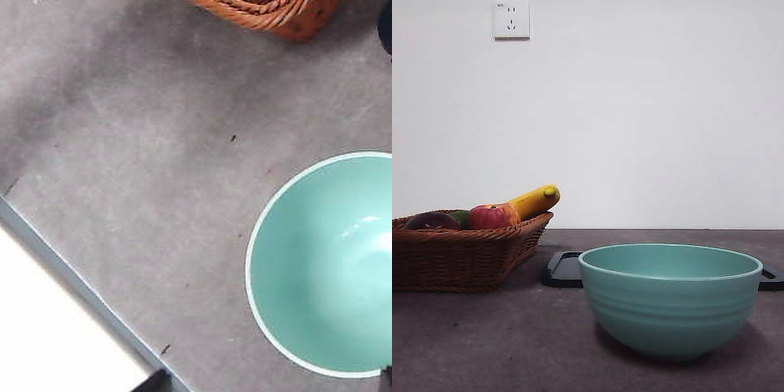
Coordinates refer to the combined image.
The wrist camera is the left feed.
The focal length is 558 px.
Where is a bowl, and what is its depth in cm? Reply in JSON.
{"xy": [363, 261], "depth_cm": 33.6}
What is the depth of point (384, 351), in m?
0.29
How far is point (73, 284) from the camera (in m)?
0.43
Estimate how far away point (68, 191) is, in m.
0.45
